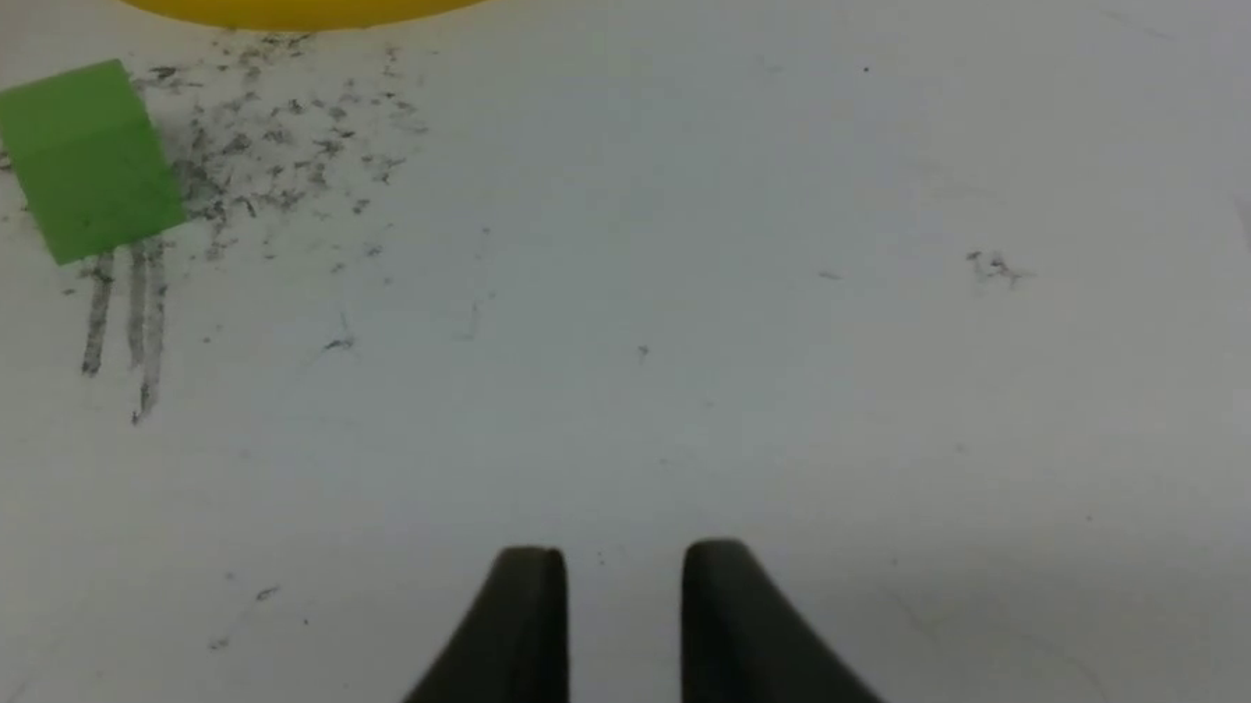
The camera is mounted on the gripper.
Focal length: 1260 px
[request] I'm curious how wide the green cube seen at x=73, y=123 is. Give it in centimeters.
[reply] 3.2
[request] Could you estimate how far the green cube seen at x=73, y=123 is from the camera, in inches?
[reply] 11.5
